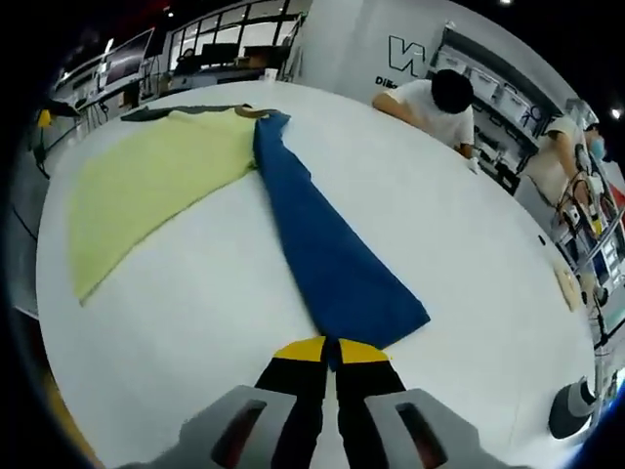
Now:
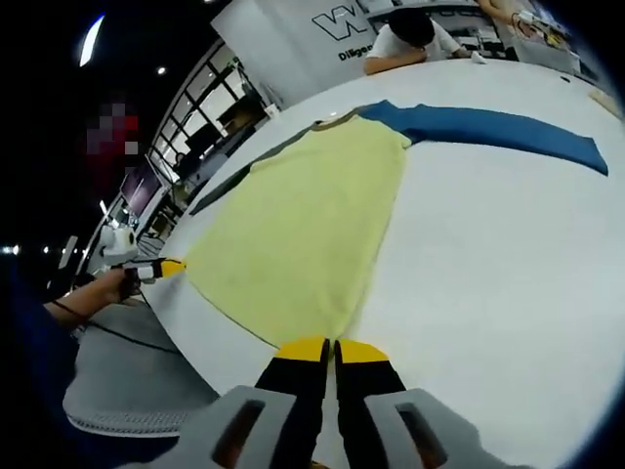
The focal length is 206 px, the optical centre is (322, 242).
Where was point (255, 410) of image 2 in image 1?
on the gripper
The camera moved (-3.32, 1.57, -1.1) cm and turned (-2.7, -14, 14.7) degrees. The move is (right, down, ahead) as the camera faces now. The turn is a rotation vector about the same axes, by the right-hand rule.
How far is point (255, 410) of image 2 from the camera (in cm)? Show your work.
Match in image 1: it moves with the camera, so can't triangulate
Depth ≈ 4.7 cm
